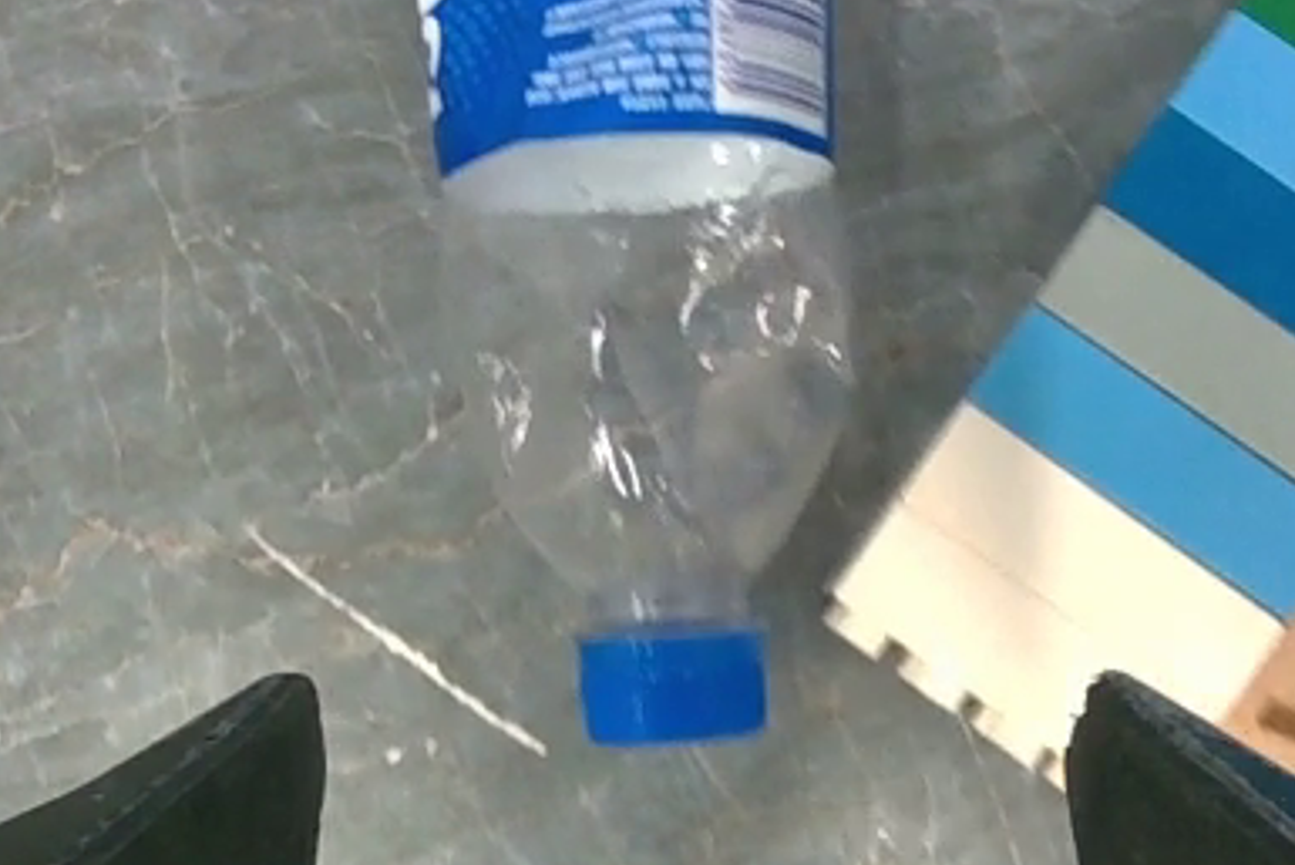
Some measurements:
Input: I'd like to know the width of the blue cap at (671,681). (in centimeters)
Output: 1.8 cm
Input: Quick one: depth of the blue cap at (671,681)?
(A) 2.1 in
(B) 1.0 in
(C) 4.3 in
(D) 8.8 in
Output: (D)
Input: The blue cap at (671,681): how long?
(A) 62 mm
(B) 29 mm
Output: (B)
